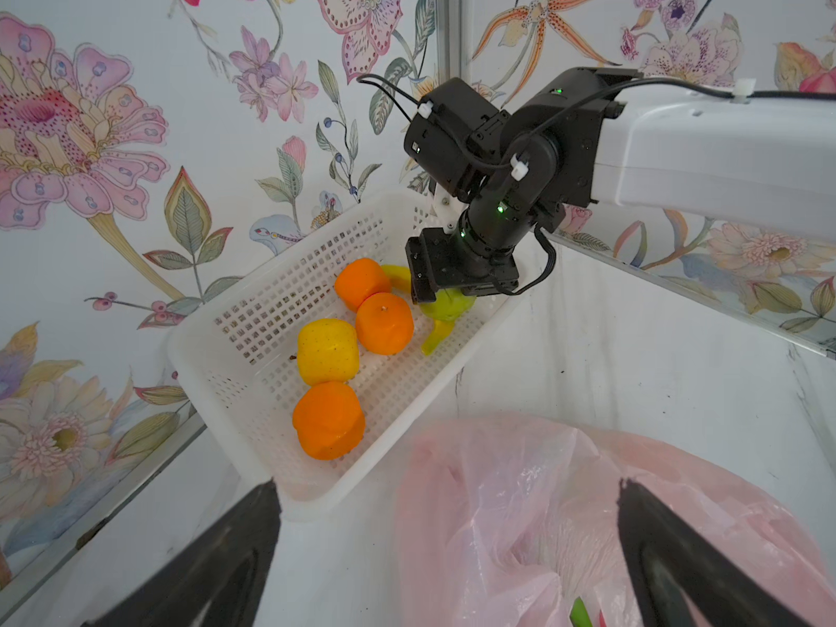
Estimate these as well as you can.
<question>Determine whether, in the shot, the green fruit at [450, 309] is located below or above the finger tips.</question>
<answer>above</answer>
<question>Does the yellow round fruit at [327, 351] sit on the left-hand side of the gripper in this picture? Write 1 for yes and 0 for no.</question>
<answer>1</answer>
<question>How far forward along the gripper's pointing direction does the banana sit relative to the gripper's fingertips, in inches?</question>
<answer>12.7</answer>
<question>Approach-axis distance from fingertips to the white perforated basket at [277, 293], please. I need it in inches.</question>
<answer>13.3</answer>
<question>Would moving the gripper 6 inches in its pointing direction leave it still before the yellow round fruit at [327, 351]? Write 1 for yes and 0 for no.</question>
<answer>1</answer>
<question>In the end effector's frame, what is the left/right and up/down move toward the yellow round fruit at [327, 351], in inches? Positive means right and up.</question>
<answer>[-5.3, -5.1]</answer>
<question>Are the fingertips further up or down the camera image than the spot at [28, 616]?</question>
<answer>up</answer>
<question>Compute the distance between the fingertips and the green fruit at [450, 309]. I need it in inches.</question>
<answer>12.8</answer>
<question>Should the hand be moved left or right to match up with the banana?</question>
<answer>left</answer>
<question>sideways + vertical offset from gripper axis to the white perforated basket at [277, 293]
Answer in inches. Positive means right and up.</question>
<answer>[-8.5, -3.9]</answer>
